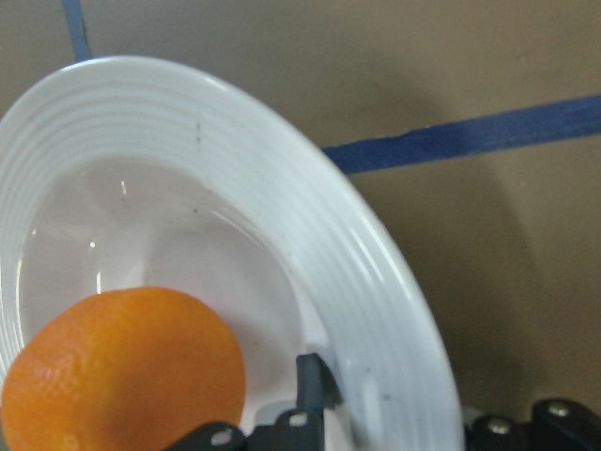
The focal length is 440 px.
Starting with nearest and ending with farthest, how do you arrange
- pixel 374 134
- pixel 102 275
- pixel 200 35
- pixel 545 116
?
pixel 545 116
pixel 374 134
pixel 200 35
pixel 102 275

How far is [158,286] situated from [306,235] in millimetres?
94

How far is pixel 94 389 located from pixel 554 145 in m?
0.145

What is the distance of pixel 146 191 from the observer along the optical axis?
6.33 inches

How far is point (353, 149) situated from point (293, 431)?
0.084m

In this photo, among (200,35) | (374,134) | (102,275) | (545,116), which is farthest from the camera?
(102,275)

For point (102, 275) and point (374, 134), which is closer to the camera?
point (374, 134)

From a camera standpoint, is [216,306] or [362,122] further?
[216,306]

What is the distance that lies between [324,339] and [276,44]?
98 millimetres

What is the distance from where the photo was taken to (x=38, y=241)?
18.8 centimetres

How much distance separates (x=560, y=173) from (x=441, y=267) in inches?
1.64

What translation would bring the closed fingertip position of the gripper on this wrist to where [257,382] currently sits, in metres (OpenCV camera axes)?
(-0.029, 0.005, 0.012)

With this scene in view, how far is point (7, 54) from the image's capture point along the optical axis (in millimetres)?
210

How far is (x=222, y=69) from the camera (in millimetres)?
157

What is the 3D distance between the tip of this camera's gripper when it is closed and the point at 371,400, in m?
0.042

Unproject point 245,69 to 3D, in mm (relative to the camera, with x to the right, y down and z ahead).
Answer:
(-20, -54, 152)

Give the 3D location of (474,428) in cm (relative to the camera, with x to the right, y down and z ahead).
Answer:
(4.1, 4.9, 10.4)

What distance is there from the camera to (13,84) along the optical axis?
0.213m

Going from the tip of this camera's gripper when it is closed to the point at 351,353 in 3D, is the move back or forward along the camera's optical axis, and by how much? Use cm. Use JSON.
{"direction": "back", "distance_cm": 3.8}

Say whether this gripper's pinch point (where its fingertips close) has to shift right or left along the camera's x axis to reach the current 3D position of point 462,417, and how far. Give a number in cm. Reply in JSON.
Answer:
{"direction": "right", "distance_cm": 2.8}

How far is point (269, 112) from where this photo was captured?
121mm

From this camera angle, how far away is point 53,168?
0.542ft

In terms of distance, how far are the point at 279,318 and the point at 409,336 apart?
0.063 meters

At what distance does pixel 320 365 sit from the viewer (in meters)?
0.147

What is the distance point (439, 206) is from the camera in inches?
5.16

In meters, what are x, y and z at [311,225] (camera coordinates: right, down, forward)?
(0.002, 0.000, 0.120)

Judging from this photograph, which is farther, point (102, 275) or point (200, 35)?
point (102, 275)
